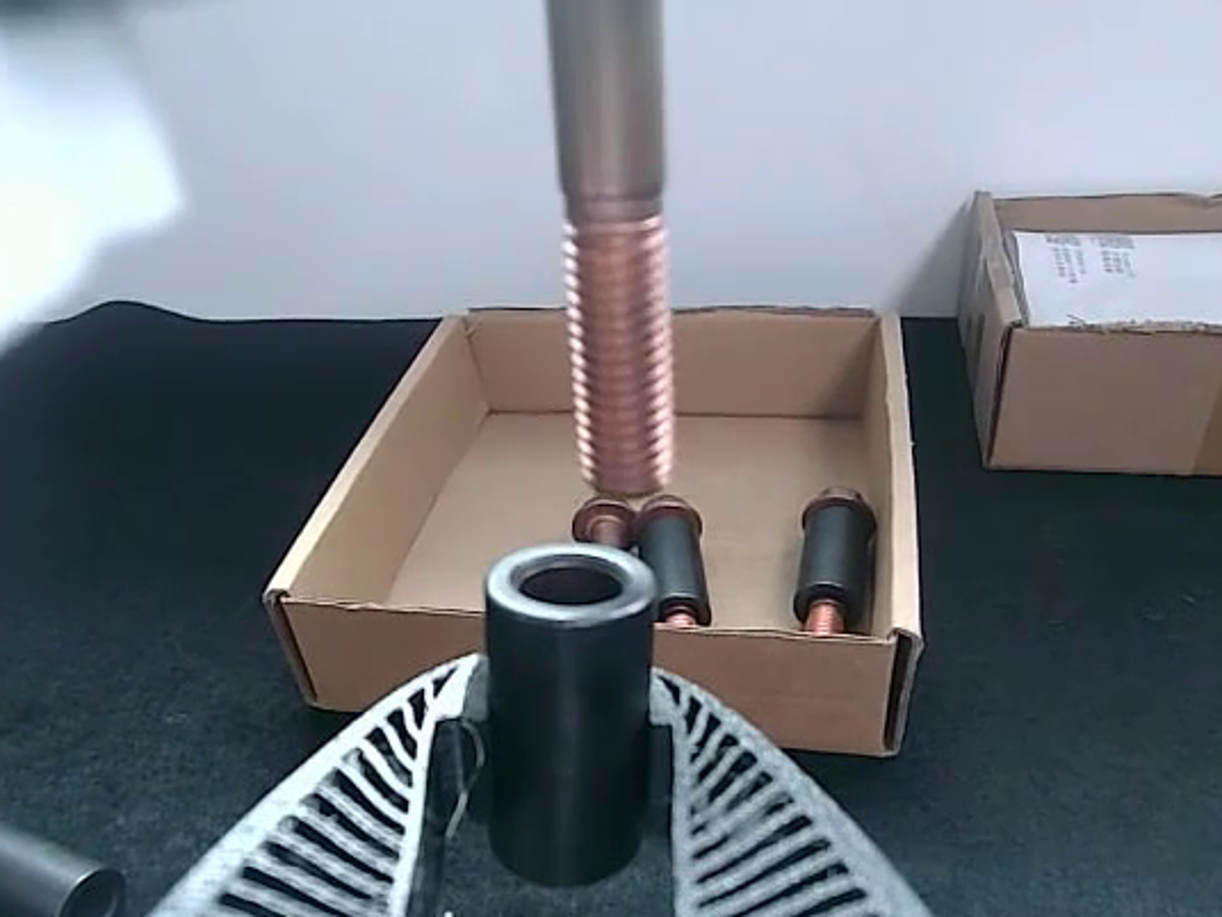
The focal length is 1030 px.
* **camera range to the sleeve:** 11.7 cm
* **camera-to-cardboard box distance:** 24.4 cm
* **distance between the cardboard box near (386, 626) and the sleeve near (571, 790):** 13.5 cm
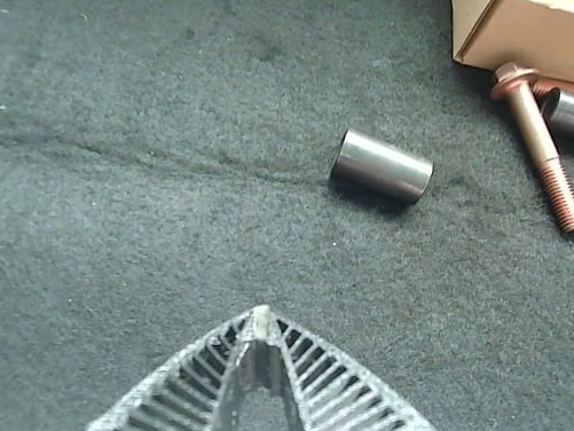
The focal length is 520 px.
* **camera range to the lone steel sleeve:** 18.1 cm
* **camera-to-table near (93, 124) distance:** 17.8 cm
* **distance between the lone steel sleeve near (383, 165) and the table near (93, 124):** 10.0 cm
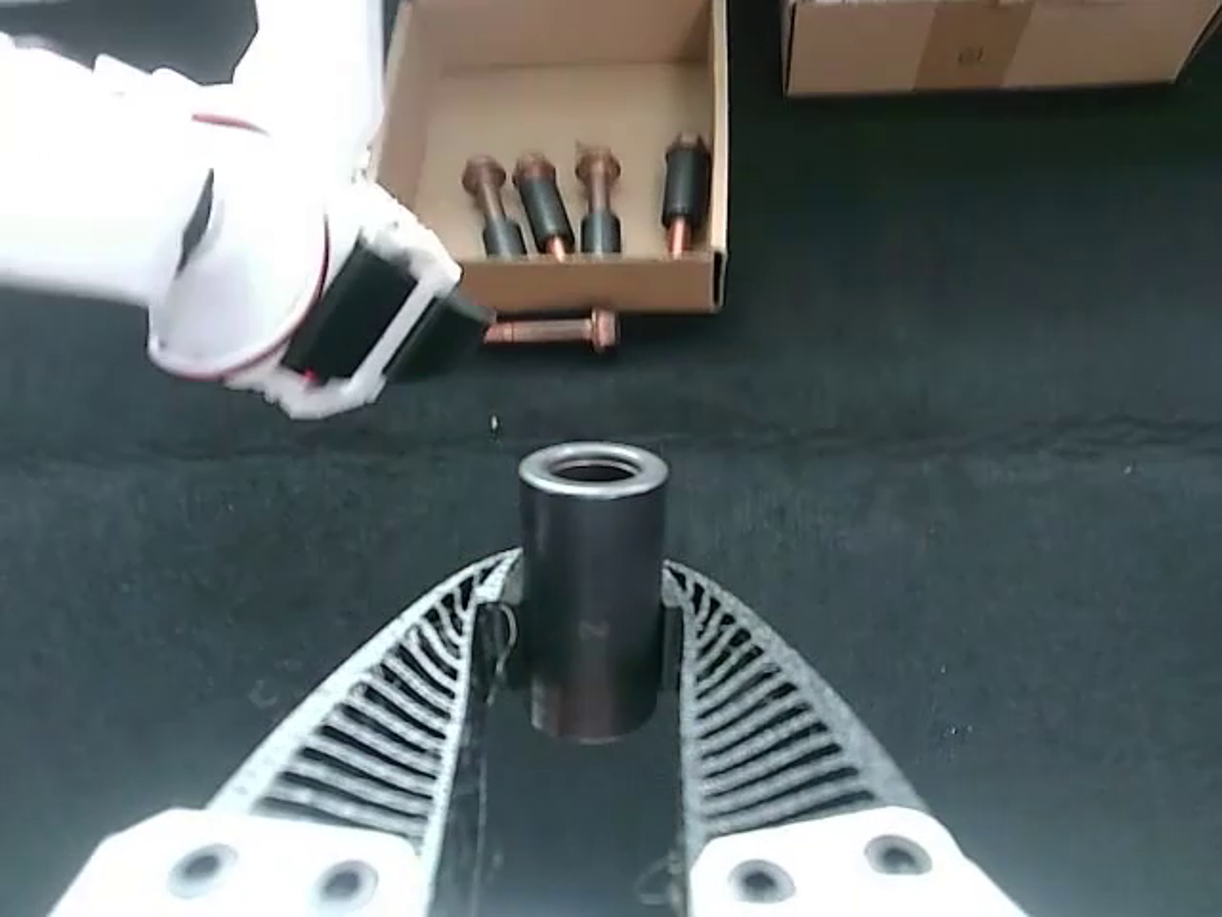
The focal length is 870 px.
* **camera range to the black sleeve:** 11.4 cm
